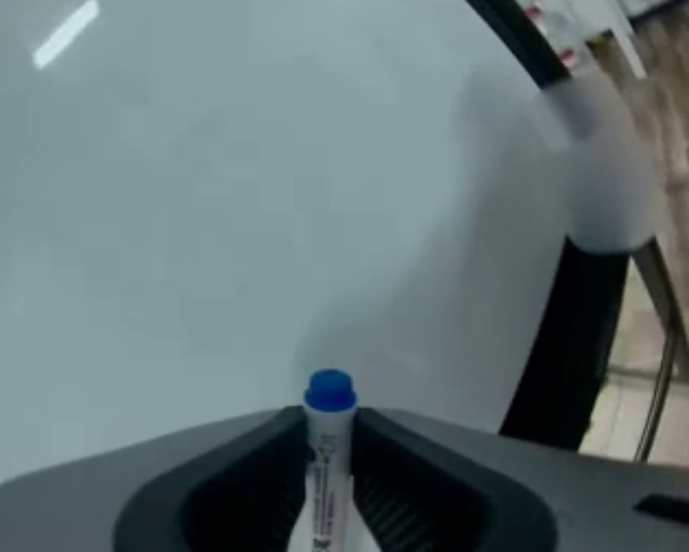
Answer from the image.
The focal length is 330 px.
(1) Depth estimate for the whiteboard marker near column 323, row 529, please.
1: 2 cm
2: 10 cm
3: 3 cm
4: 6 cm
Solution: 2
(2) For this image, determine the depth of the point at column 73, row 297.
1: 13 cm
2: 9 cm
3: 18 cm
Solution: 2
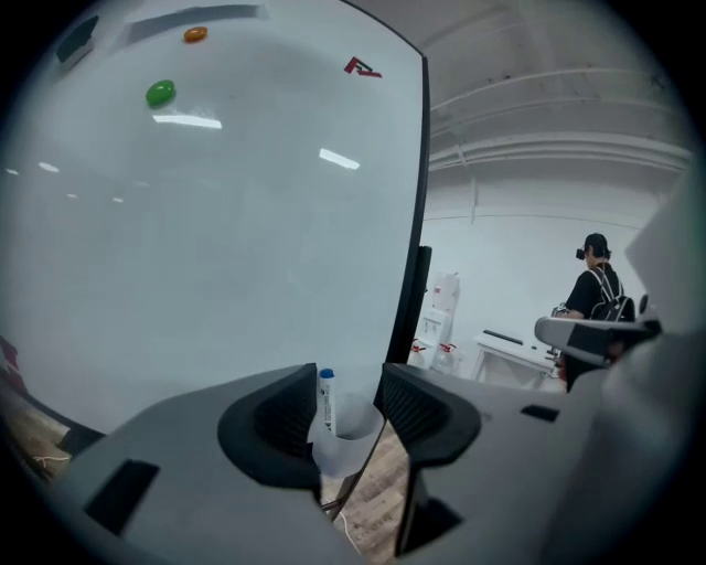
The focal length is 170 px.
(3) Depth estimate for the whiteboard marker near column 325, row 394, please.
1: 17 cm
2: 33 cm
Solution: 1
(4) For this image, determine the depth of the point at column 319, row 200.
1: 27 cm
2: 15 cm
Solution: 2
